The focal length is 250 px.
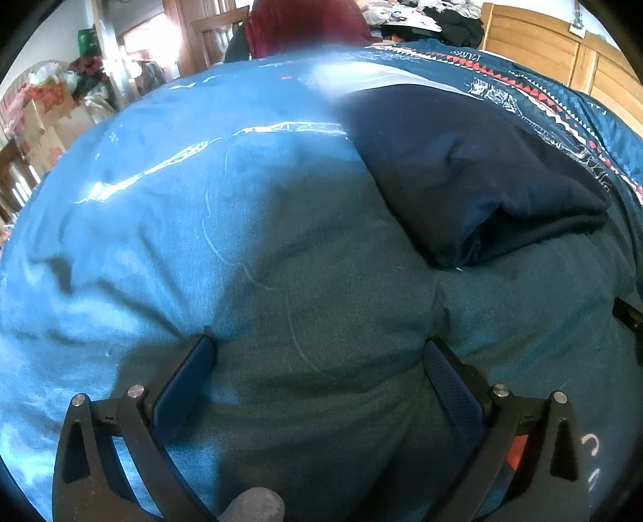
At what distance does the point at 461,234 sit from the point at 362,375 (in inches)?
2.93

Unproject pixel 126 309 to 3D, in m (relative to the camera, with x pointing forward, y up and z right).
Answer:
(0.098, -0.020, -0.098)

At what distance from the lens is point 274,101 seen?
0.261 m

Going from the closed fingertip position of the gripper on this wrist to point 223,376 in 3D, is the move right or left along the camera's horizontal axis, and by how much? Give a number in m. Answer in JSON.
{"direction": "left", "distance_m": 0.039}

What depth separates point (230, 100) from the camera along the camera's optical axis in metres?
0.277

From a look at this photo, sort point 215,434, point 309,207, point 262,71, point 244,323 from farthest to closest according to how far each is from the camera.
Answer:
point 262,71 > point 309,207 > point 244,323 > point 215,434

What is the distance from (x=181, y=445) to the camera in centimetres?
7.1

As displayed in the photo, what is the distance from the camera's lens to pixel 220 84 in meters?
0.364

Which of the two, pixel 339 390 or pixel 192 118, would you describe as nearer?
pixel 339 390

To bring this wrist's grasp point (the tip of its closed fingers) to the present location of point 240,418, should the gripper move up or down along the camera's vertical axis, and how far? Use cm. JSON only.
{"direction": "down", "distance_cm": 2.3}

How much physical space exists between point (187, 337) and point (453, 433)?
0.119 metres

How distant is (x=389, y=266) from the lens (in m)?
0.115

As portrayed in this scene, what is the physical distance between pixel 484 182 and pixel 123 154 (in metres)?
0.361

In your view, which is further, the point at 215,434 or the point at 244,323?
the point at 244,323

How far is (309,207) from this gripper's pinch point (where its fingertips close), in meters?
0.071

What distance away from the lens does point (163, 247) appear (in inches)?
4.80

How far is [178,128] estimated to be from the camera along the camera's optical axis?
233 mm

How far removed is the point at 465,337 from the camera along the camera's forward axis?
0.094 metres

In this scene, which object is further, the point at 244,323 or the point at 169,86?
the point at 169,86

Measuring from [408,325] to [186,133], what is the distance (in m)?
0.282

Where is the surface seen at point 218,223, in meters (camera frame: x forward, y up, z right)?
(0.131, 0.027, -0.057)

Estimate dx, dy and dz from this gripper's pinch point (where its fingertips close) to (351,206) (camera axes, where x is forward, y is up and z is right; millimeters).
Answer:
(10, 72, 20)

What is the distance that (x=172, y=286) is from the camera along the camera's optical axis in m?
0.108

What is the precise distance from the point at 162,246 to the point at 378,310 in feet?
0.395

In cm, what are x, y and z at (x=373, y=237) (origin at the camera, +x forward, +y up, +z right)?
(12.7, 1.7, 2.9)

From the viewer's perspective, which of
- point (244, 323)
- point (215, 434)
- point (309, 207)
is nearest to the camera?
point (215, 434)

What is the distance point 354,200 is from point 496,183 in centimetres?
8.3
